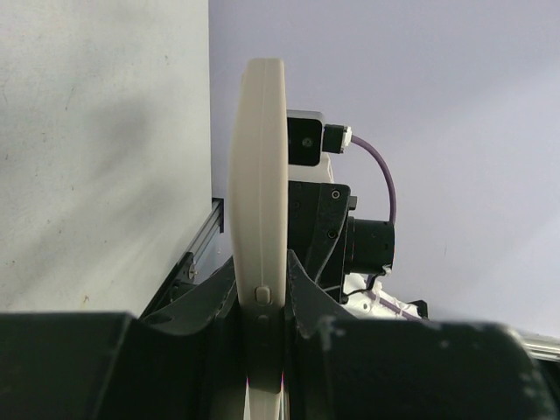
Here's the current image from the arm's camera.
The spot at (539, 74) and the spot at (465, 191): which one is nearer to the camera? spot at (539, 74)
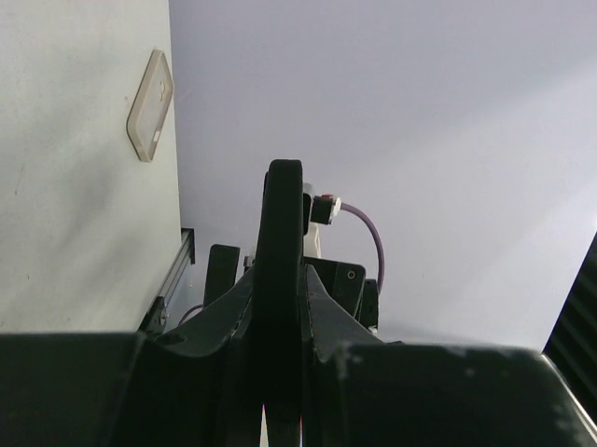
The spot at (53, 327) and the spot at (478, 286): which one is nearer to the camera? spot at (53, 327)
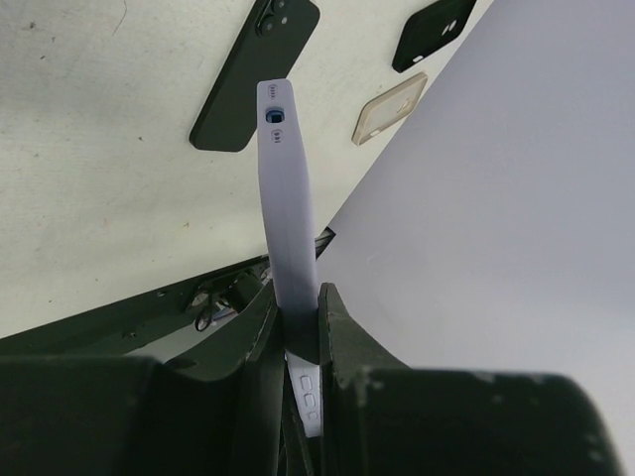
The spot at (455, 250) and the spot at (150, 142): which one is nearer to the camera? spot at (150, 142)
